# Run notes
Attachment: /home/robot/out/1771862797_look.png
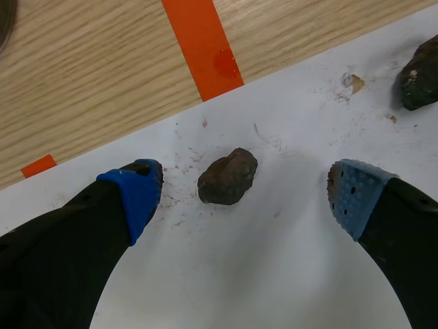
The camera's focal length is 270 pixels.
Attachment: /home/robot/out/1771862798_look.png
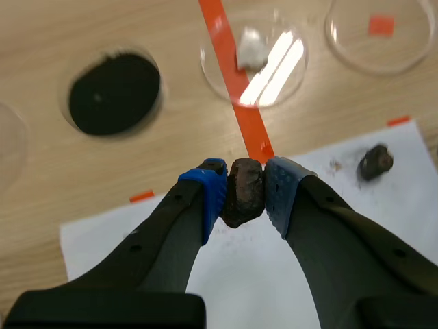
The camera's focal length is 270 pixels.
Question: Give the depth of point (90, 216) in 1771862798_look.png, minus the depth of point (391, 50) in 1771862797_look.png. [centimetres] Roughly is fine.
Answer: 10

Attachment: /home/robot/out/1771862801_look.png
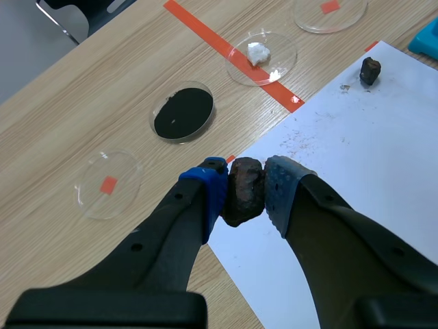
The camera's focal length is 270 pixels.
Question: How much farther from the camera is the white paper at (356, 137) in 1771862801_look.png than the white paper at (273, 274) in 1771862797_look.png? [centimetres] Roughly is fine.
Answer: 13

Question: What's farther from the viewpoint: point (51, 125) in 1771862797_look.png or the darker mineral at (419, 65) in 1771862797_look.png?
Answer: point (51, 125) in 1771862797_look.png

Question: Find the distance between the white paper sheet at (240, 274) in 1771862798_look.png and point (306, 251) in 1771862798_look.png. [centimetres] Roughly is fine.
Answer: 11

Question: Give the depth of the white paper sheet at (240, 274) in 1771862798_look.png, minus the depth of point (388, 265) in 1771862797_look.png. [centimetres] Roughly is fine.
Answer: 11

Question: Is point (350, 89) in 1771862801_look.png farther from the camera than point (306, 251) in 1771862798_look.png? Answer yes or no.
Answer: Yes

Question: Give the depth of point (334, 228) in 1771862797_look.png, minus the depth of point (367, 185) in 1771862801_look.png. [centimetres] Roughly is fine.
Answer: -12

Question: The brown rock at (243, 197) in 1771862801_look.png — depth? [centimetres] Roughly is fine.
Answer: 14

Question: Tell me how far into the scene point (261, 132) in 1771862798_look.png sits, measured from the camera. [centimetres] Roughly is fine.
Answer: 22

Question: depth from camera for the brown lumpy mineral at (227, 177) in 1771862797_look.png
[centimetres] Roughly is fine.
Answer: 11

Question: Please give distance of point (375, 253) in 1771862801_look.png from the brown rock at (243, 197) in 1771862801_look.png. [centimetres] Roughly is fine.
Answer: 8

